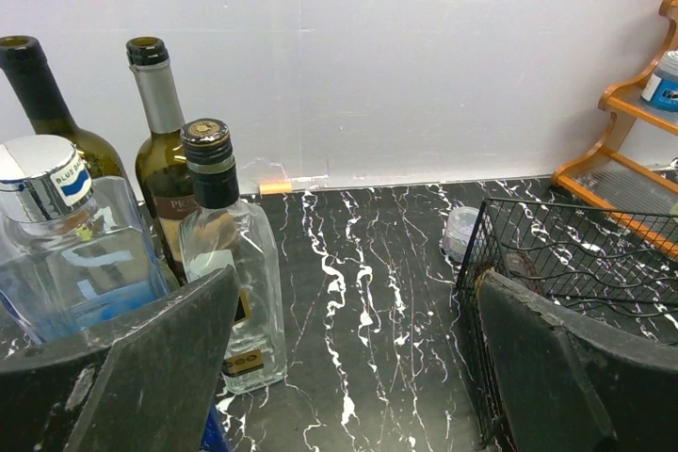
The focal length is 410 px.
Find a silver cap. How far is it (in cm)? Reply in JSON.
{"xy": [32, 173], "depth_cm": 15.3}
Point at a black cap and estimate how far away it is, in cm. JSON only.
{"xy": [145, 47], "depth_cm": 29.8}
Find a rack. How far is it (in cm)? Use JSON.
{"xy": [594, 176], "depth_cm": 72.0}
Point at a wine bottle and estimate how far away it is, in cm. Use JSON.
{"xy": [18, 54], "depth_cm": 28.4}
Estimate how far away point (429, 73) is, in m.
0.60
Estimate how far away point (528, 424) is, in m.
0.11
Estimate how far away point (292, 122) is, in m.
0.61
